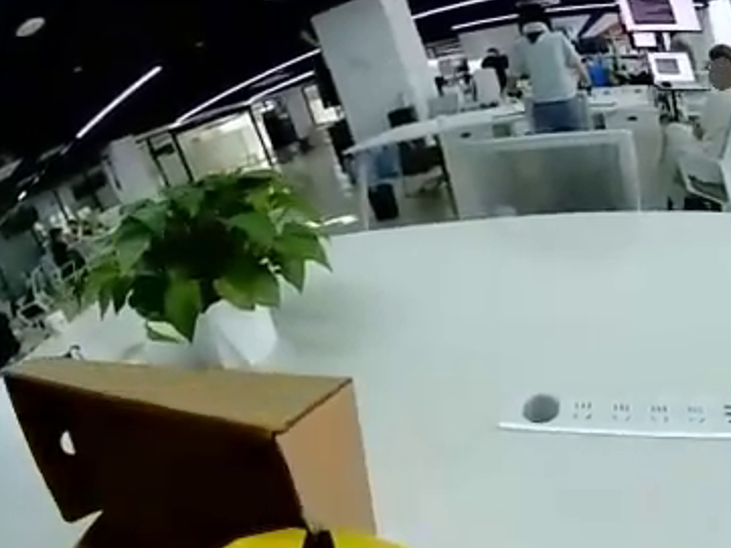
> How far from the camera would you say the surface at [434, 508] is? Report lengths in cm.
32.7
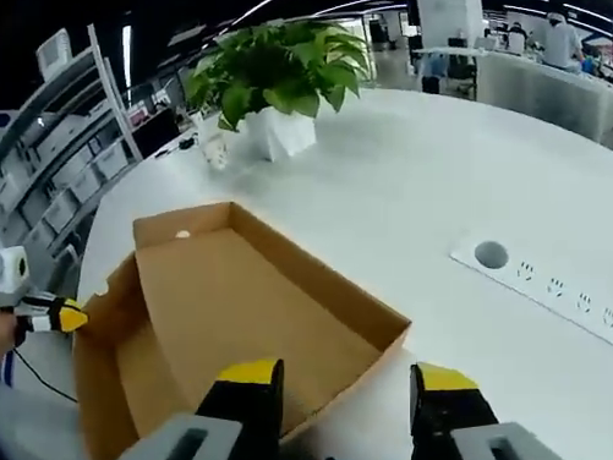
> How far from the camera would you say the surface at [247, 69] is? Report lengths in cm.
39.3
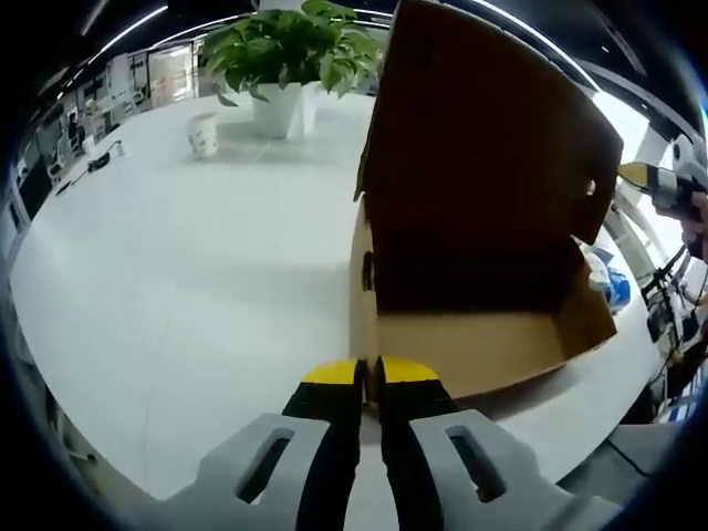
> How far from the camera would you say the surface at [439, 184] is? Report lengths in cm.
17.7
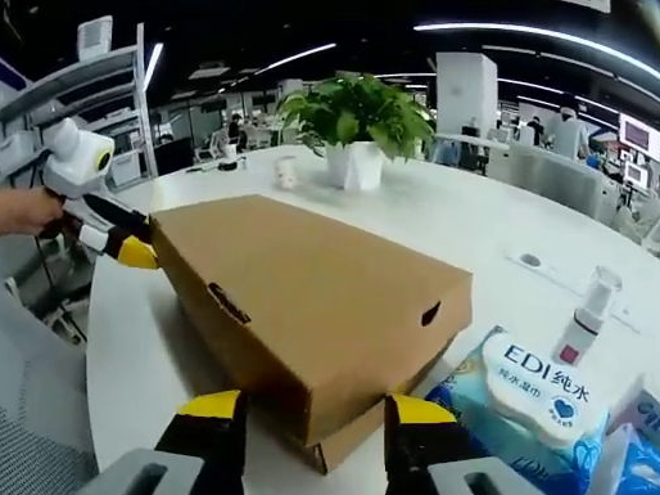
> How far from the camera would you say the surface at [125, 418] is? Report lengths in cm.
15.1
